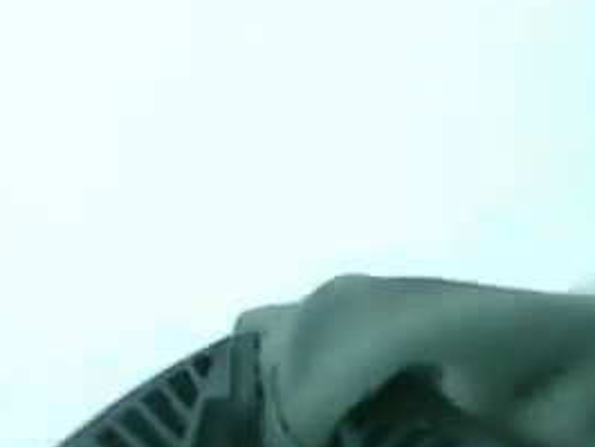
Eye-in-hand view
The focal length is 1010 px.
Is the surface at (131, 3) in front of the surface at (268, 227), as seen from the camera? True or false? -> true
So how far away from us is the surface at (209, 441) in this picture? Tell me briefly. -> Close to 116 mm.
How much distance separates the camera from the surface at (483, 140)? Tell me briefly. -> 512 mm, roughly.
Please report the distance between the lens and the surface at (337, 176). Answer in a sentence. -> I'd estimate 523 mm.
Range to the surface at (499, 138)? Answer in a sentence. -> That's 512 mm.
